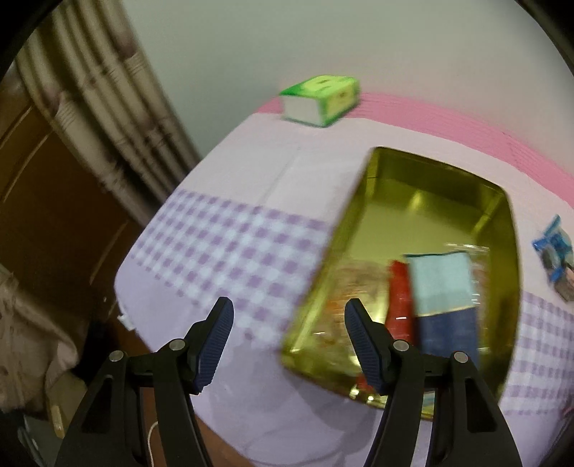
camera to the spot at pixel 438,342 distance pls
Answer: Estimated at 119 mm.
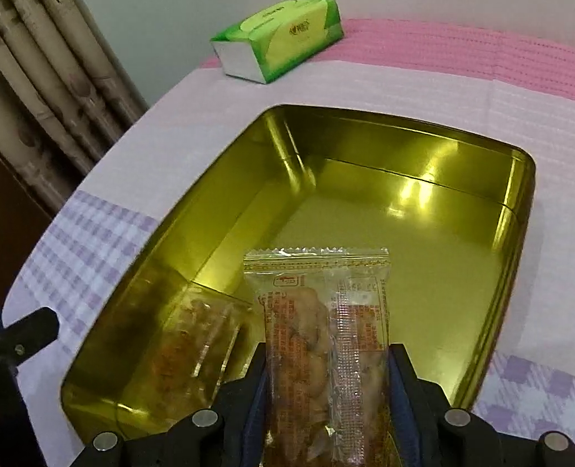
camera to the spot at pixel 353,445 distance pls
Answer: Estimated at 89 mm.
